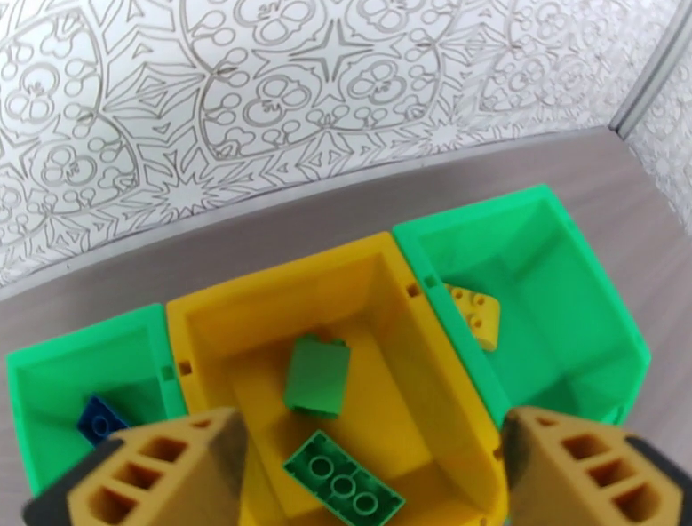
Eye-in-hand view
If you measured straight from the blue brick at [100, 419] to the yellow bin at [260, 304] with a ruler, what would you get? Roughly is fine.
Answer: As the crow flies, the blue brick at [100, 419] to the yellow bin at [260, 304] is 14 centimetres.
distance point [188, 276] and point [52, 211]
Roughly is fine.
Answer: From point [188, 276] to point [52, 211] it is 14 centimetres.
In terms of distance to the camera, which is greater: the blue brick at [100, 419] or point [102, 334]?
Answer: Between the blue brick at [100, 419] and point [102, 334], the greater distance from the camera belongs to the blue brick at [100, 419].
